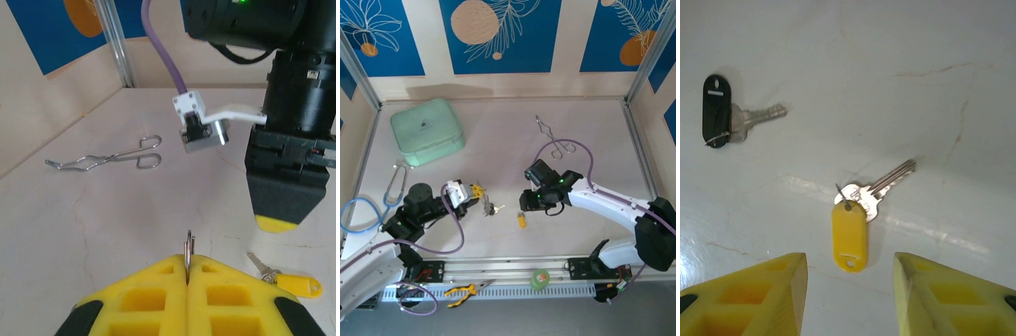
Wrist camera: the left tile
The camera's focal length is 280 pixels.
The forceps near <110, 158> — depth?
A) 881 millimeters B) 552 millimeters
B)
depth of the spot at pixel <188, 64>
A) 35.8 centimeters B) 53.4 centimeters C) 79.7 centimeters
C)
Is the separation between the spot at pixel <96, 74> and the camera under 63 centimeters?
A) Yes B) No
B)
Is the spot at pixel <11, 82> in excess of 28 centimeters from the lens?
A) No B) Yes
B)
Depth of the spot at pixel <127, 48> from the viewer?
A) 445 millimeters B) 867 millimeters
B)
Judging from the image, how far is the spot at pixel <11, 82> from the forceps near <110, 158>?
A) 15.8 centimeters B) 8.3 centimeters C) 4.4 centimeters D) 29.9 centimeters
D)
